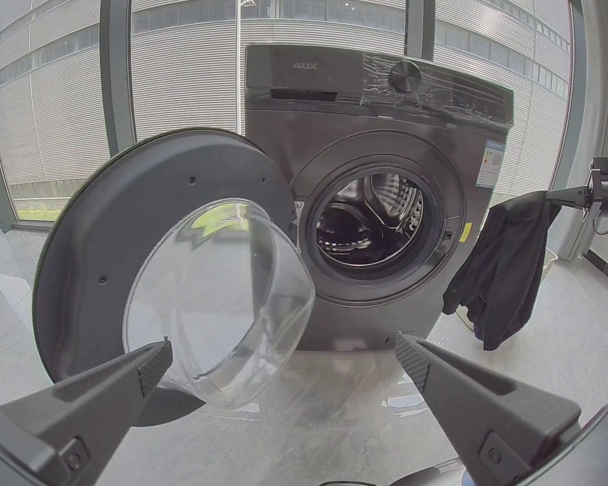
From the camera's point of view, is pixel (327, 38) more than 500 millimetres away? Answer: Yes
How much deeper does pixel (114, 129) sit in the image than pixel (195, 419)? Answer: 336 millimetres
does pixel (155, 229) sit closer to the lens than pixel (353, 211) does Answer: Yes
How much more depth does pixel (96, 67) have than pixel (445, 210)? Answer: 239 millimetres
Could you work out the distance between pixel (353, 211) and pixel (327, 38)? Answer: 827 millimetres
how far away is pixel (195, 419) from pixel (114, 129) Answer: 1263 millimetres
